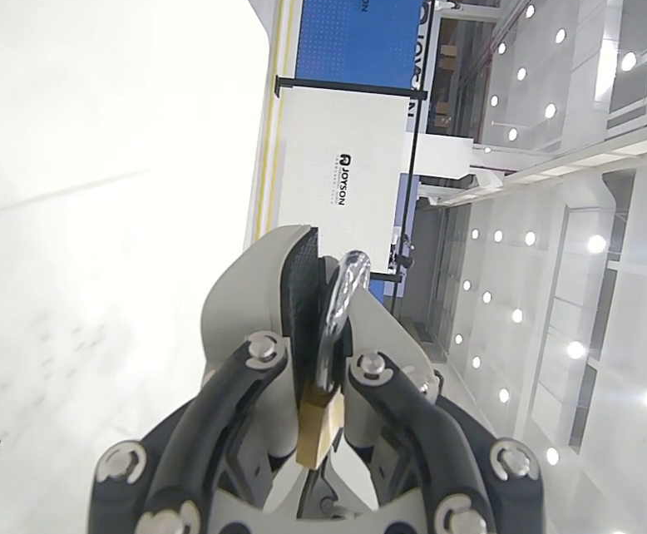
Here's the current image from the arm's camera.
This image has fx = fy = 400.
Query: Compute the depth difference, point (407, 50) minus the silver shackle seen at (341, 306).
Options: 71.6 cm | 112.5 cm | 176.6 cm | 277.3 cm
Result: 277.3 cm
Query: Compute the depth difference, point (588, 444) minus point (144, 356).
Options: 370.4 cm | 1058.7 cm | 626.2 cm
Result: 370.4 cm
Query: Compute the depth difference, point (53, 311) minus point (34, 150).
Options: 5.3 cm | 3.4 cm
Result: 3.4 cm
